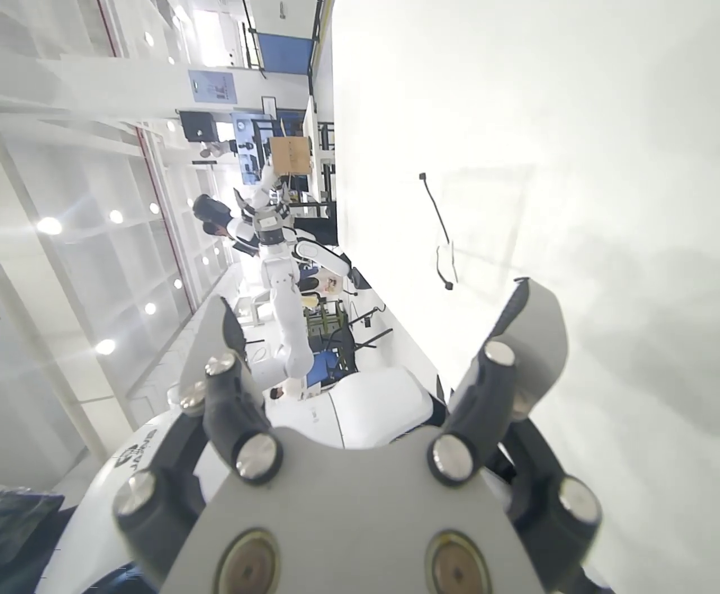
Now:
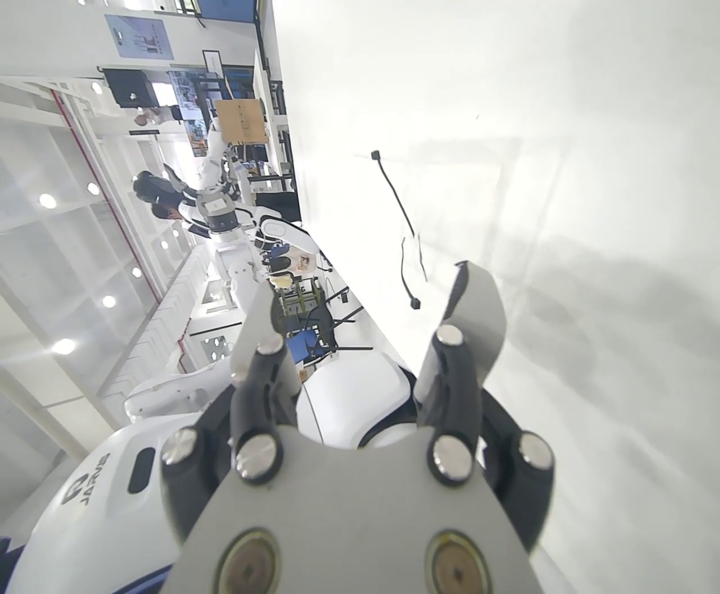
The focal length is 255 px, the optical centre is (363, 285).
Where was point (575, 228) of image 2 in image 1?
[577, 227]
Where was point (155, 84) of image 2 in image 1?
[219, 123]
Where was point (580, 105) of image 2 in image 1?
[577, 141]
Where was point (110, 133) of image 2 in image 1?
[175, 162]
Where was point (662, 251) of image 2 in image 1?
[637, 239]
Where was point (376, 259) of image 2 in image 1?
[410, 269]
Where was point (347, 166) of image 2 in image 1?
[389, 190]
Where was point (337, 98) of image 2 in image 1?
[385, 136]
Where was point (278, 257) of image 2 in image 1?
[307, 278]
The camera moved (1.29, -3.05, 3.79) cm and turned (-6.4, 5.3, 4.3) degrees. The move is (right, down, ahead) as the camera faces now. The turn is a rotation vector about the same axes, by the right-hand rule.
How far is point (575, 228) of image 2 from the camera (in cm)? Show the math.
Match in image 1: (577, 227)
Lens distortion: small
Without the rotation = (577, 227) rotated by (6.4, -5.3, -4.3) degrees = (540, 187)
Parallax in y = 187 − 228 = -41 px
Pixels from centre = 187 − 285 = -98 px
Depth = (focal length × move down − pixels from centre × move ahead) / parallax = (255 × (-3.05) − (-98) × 3.79) / (-41) = (-777.75 − (-371.42)) / (-41) = -406.33 / (-41) = 9.9 cm
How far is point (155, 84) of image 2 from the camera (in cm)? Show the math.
Match in image 1: (219, 123)
Lens distortion: small
Without the rotation = (219, 123) rotated by (6.4, -5.3, -4.3) degrees = (157, 81)
Parallax in y = 81 − 84 = -3 px, too small to triangulate
Estimated depth ≈ 336.2 cm
